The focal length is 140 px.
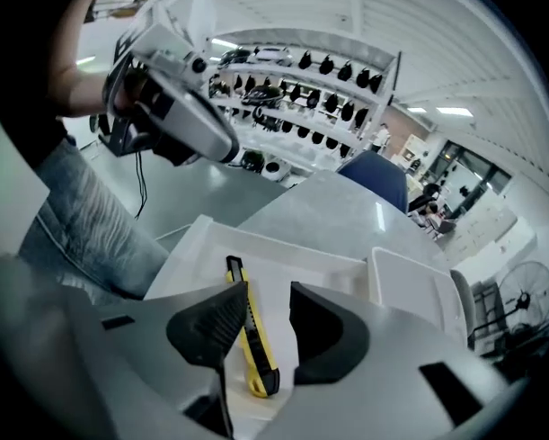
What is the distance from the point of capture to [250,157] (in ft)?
5.743

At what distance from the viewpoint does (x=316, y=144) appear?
1.664 metres

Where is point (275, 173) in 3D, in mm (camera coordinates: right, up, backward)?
(13, 595, -1664)

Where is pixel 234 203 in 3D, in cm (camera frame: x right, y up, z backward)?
(-40.3, 16.4, -134.0)

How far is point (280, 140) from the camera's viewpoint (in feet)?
5.444

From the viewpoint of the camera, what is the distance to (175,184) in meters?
1.348

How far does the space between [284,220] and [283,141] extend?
68.21 inches

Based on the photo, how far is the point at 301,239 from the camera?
0.810ft

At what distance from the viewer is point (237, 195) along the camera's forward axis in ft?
4.633

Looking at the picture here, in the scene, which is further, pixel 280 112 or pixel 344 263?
pixel 280 112

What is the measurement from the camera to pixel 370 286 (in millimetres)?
140

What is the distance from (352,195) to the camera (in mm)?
396

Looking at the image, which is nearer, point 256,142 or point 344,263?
point 344,263

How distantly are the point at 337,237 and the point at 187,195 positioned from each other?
4.898 feet

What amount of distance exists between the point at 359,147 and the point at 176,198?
1.822 m

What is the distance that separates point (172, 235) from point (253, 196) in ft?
2.879

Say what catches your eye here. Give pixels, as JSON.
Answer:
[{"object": "knife", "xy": [252, 344]}]

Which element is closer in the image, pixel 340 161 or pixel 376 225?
pixel 376 225
